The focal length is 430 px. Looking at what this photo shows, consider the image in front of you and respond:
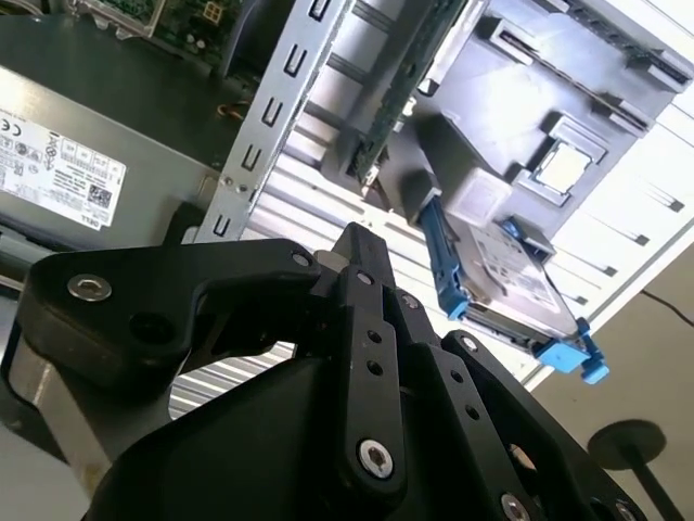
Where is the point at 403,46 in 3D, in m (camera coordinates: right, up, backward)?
(0.042, 0.157, -0.314)

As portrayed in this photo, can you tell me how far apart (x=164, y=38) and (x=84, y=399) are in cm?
30.5

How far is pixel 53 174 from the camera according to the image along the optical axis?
0.677 ft

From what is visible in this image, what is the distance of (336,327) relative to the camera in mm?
96

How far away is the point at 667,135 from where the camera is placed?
1.144 ft

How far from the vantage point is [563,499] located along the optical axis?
78 mm

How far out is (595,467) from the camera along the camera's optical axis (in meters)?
0.085

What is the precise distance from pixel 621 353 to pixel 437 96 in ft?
5.337

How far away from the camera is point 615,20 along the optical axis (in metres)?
0.300

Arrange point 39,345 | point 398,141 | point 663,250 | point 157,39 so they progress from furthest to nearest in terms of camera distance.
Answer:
1. point 663,250
2. point 398,141
3. point 157,39
4. point 39,345

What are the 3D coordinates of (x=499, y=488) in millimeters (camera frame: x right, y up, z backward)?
(24, -35, -66)

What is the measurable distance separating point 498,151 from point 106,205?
28.6cm

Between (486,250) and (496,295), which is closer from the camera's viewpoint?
(496,295)

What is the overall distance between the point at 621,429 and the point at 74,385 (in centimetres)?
222.2

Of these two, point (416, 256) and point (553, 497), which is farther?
point (416, 256)

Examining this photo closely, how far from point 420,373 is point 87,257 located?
7.1 cm

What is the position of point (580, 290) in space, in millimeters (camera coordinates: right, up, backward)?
(237, -31, -431)

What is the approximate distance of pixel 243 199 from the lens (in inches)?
7.70

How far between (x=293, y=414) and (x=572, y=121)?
1.121 ft

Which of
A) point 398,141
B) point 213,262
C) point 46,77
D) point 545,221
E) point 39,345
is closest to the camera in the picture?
point 39,345

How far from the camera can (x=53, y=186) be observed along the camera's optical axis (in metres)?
0.209

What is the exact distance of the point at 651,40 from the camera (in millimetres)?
307

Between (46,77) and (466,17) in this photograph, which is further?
(466,17)
